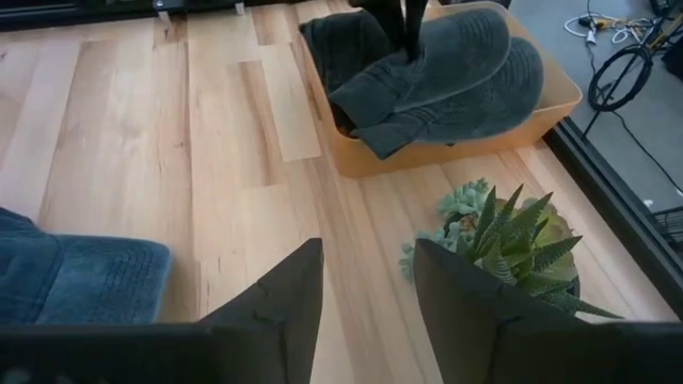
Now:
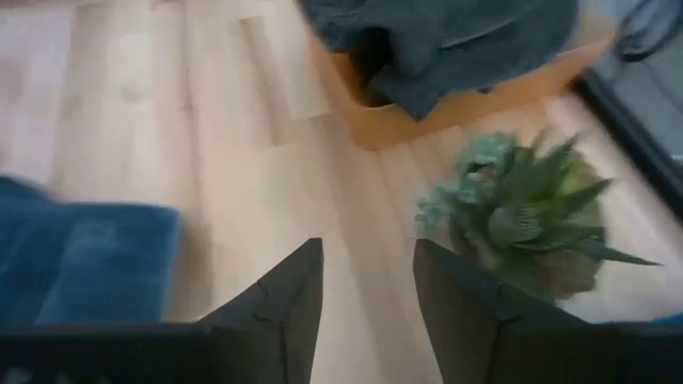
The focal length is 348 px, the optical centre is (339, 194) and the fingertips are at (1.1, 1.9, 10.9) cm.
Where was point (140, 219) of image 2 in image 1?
[130, 254]
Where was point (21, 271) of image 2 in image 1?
[4, 305]
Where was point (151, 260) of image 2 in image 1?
[140, 295]
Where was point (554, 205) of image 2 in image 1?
[528, 258]
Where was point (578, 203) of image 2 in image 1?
[551, 256]
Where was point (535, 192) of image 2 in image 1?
[510, 244]
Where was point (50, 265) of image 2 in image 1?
[35, 298]
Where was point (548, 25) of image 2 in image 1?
[506, 98]
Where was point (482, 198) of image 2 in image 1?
[463, 248]
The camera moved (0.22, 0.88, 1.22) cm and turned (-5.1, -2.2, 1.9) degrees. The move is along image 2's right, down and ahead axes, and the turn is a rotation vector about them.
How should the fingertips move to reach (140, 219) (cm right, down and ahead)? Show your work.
Same point in image 1: (130, 254)
Lens distortion: small
Without the rotation = (130, 254) rotated by (5.1, 2.2, -1.9) degrees = (152, 228)
Parallax in x = 152 - 140 = 12 px
Pixels from centre = 152 - 339 = -187 px
Depth = (focal length * move right - pixels from centre * move ahead) / parallax = (348 * 0.22 - (-187) * 1.22) / 12 = (76.56 - (-228.14)) / 12 = 304.7 / 12 = 25.4 cm
Right of the camera = (x - centre x) * depth / focal length = (140 - 339) * 25.4 / 348 = -14.5 cm
Down from the camera = (y - centre y) * depth / focal length = (219 - 194) * 25.4 / 348 = 1.8 cm
From the fingertips = (right, down, depth) - fingertips = (-14.5, 1.8, 25.4) - (1.1, 1.9, 10.9) = (-15.6, -0.1, 14.5) cm
Between the fingers? no
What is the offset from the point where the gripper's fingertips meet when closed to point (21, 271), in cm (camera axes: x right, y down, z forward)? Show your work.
Same point in image 1: (4, 305)
Lens distortion: small
Without the rotation = (4, 305) rotated by (5.1, 2.2, -1.9) degrees = (40, 279)
Parallax in x = 40 - 21 = 19 px
Pixels from centre = 40 - 339 = -299 px
Depth = (focal length * move right - pixels from centre * move ahead) / parallax = (348 * 0.22 - (-299) * 1.22) / 19 = (76.56 - (-364.78)) / 19 = 441.34 / 19 = 23.2 cm
Right of the camera ~ -21.4 cm
Down from the camera ~ 5.2 cm
From the fingertips = (right, down, depth) - fingertips = (-21.4, 5.2, 23.2) - (1.1, 1.9, 10.9) = (-22.5, 3.3, 12.3) cm
Between the fingers? no
